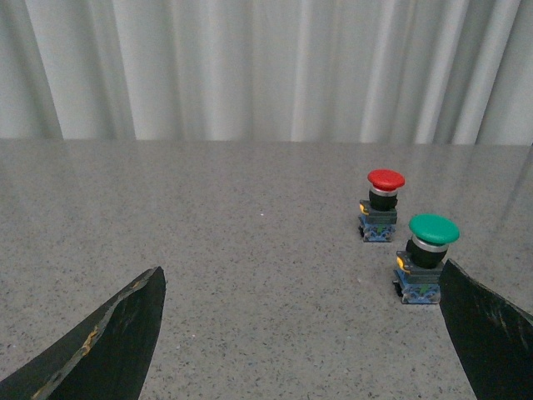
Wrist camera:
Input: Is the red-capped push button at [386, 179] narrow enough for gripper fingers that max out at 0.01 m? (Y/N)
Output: N
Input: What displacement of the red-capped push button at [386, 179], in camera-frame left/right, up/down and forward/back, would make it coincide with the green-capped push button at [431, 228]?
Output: Right by 0.008 m, down by 0.045 m, back by 0.078 m
